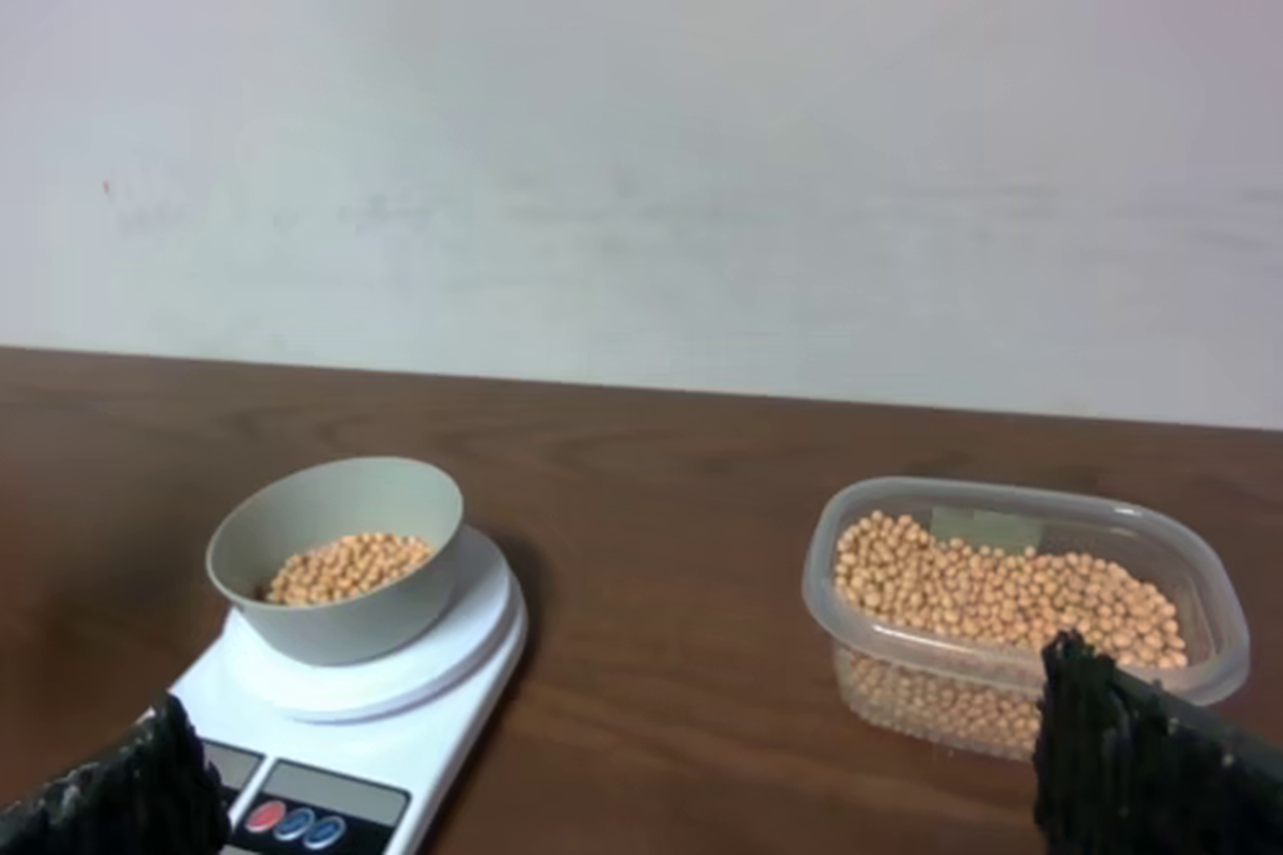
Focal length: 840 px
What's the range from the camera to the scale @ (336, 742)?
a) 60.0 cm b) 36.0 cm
b) 36.0 cm
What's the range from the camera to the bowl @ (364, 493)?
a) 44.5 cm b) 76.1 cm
a) 44.5 cm
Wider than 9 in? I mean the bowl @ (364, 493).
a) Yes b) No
b) No
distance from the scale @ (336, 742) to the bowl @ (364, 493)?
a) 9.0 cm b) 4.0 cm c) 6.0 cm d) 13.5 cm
d) 13.5 cm
